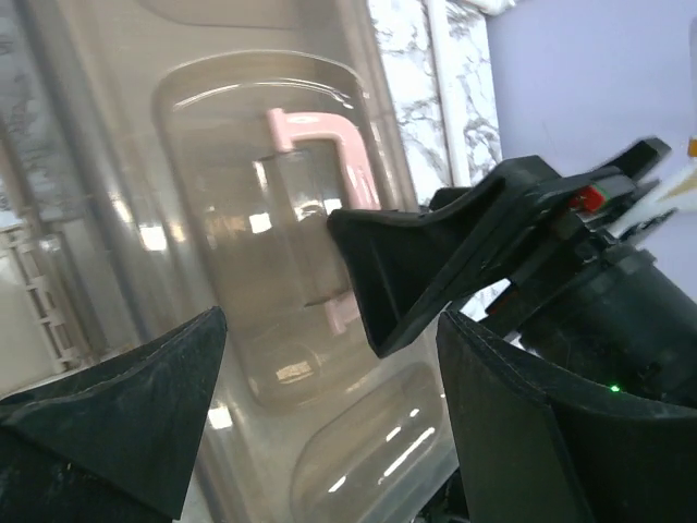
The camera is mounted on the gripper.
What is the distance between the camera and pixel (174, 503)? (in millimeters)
105 mm
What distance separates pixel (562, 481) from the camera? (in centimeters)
6.3 cm
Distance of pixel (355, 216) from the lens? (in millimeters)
204 mm
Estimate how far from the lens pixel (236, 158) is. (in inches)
8.0 in
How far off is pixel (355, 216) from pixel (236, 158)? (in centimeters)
6.3 cm
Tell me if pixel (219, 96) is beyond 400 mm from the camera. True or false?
false
